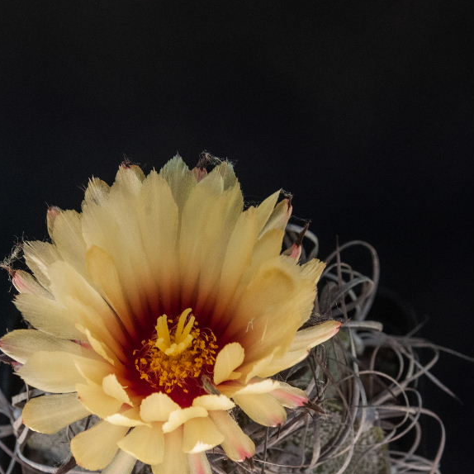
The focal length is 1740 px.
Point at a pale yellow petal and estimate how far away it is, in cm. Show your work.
Position in the image: (110, 286)
Endpoints: (91, 246), (133, 336)
Size in the image = √((133 − 91)² + (336 − 246)²) = 99 px
Physical size ≈ 1.7 cm
Distance from the camera = focal length × physical size ÷ size in the image = 1740 × 1.7 ÷ 99 = 29.9 cm
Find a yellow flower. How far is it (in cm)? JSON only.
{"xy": [163, 323], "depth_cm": 30.0}
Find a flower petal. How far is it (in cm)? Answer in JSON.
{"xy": [35, 343], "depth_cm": 29.7}
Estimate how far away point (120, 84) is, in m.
0.426
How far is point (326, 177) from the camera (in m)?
0.443
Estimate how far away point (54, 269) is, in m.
0.290
